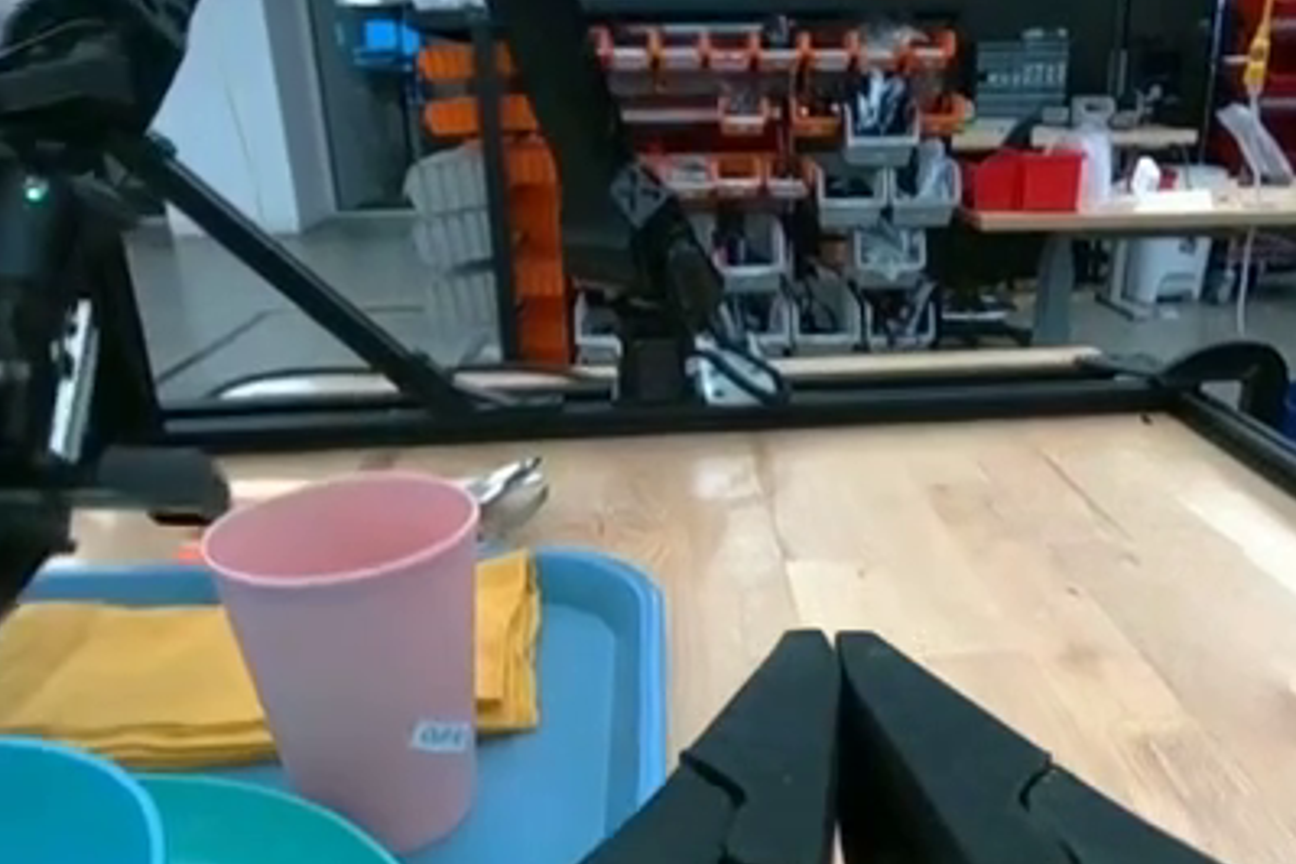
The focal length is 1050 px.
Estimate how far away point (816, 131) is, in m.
2.032
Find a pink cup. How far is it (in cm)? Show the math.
Pixel: (316, 583)
Edge pixels: (245, 660), (472, 660)
Span in the image = 472 - 245 = 227 px
Physical span ≈ 6.4 cm
Distance from the camera = focal length · physical span / span in the image = 1050 · 6.4 / 227 = 29.6 cm
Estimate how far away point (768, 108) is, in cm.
203.5
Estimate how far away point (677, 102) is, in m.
2.057
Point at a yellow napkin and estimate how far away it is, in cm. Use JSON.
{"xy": [115, 680], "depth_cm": 40.3}
